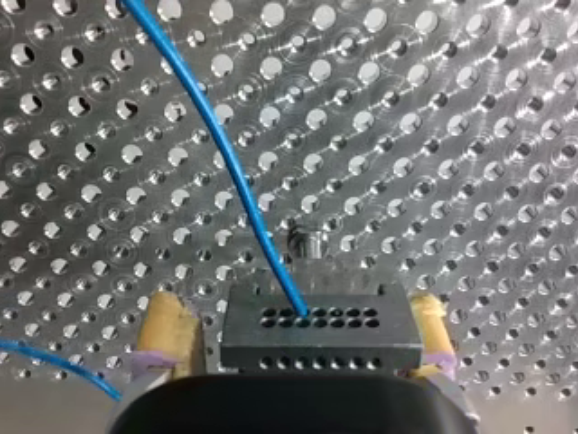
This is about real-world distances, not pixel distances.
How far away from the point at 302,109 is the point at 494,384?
0.187m

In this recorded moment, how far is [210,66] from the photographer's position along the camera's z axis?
0.726 feet

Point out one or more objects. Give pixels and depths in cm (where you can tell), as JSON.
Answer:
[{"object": "blue cable", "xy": [226, 147]}, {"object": "short metal stud", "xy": [306, 245], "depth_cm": 24.9}]

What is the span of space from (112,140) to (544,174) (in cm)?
18.9

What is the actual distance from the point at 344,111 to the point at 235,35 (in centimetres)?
5.3

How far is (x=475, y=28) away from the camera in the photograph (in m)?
0.214

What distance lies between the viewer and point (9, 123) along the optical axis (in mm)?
234

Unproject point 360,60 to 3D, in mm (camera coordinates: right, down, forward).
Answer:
(29, -63, 220)

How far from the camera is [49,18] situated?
214mm

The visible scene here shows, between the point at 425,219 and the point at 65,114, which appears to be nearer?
the point at 65,114

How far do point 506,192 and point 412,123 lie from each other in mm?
56

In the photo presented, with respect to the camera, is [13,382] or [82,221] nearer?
[82,221]

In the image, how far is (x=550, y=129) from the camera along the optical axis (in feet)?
0.769

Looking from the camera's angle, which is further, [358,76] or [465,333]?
[465,333]

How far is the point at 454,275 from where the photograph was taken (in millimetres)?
266

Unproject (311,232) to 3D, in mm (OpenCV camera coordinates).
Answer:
(10, 7, 251)

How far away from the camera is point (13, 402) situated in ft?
0.997

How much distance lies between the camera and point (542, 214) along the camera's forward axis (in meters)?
0.250
